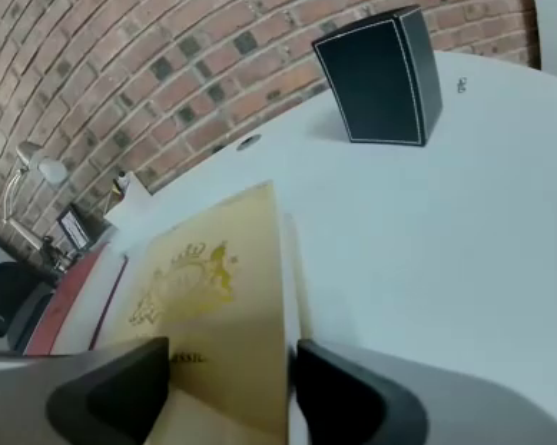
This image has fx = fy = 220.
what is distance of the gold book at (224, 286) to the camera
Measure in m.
0.104 meters
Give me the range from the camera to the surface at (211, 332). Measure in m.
0.092 meters
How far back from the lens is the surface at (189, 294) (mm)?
108 millimeters
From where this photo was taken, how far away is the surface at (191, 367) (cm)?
8.2 centimeters
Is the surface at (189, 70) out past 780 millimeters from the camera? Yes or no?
no
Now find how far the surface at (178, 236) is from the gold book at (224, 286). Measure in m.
0.062 meters
